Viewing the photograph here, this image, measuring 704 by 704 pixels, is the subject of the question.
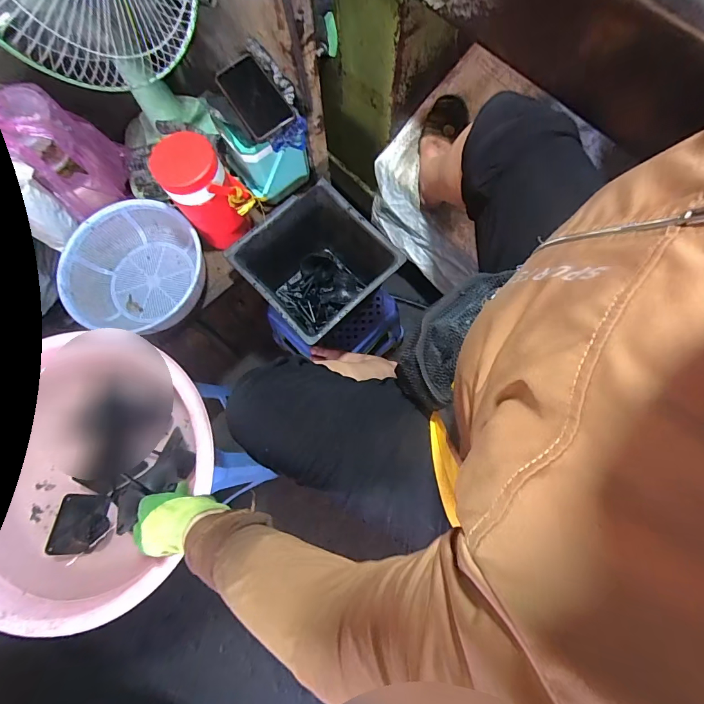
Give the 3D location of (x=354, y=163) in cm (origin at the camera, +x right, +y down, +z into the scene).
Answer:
(0.7, -56.3, 115.2)

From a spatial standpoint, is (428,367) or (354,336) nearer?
(428,367)

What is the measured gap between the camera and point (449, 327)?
16.58 inches

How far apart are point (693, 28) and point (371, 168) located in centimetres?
79.0

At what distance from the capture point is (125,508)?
532mm

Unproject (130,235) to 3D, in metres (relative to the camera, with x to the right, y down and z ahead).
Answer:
(-0.472, -0.247, 0.819)

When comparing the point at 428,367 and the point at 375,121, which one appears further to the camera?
the point at 375,121

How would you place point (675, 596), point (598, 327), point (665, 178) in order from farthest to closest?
1. point (665, 178)
2. point (598, 327)
3. point (675, 596)

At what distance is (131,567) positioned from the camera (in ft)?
2.09

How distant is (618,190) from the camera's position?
0.24 meters

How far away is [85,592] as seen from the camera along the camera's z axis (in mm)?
597

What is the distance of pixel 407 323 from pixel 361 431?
2.642ft

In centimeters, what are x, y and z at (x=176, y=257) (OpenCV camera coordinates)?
(-36.9, -19.9, 80.7)

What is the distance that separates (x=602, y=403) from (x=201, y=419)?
1.889ft

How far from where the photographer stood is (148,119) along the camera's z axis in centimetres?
80.9

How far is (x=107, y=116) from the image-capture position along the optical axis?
0.89 m

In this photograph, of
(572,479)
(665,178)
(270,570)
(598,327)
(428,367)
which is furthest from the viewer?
(428,367)

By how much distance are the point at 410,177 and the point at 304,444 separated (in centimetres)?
75.9

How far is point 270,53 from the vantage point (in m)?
0.65

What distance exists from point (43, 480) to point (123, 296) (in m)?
0.38

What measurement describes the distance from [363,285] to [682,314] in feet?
2.59

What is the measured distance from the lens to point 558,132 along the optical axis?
450 mm

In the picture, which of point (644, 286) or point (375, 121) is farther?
point (375, 121)
